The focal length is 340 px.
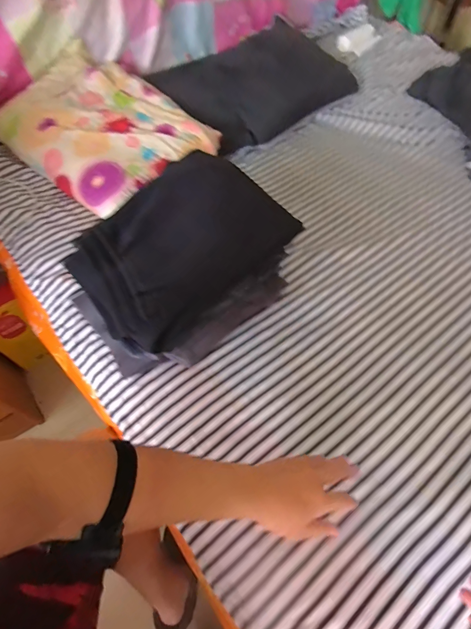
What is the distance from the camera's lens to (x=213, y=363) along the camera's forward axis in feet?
2.01

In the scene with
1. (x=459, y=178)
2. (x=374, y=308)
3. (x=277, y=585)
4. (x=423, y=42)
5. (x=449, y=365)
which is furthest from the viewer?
(x=423, y=42)

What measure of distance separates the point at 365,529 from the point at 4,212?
91.6 centimetres

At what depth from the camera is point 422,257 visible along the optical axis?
0.75 m

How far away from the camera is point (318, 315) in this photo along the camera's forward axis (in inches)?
26.99

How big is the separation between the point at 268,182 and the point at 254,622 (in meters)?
0.87

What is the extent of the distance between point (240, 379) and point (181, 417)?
0.390 feet

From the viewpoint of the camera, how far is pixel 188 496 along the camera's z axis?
1.165 feet

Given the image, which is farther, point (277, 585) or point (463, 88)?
point (463, 88)

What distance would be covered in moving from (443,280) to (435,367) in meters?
0.21

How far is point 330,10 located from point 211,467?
62.05 inches

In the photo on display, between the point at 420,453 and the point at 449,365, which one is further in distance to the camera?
the point at 449,365

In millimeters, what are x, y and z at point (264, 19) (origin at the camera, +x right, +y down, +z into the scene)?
(104, -1057, 1220)

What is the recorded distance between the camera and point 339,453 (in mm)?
529

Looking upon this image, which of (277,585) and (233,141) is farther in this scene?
(233,141)

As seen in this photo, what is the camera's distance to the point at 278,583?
17.43 inches

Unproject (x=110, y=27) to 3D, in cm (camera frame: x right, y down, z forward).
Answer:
(-34.1, -78.2, 92.9)

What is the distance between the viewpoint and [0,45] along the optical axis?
70.8cm

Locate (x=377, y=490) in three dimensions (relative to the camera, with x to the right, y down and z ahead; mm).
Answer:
(209, 259, 502)

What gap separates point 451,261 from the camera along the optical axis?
0.74 metres

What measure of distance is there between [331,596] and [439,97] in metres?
1.23

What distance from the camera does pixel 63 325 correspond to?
25.68 inches

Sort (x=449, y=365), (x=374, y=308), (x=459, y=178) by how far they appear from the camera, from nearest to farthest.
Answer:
(x=449, y=365)
(x=374, y=308)
(x=459, y=178)
